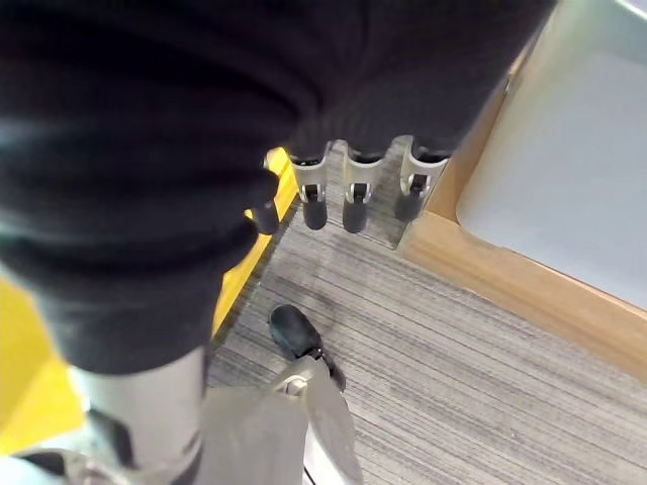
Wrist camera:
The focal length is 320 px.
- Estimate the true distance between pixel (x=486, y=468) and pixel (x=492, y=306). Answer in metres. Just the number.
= 0.292
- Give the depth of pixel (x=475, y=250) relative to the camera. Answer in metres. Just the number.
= 0.507
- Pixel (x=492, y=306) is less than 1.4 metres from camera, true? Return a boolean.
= true
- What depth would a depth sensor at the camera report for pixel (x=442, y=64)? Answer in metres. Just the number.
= 0.081
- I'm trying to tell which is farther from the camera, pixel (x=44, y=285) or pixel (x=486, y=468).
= pixel (x=486, y=468)
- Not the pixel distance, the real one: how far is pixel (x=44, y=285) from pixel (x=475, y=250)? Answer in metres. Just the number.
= 0.548
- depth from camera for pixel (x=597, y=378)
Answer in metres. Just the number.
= 0.599
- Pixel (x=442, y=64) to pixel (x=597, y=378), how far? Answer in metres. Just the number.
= 0.783
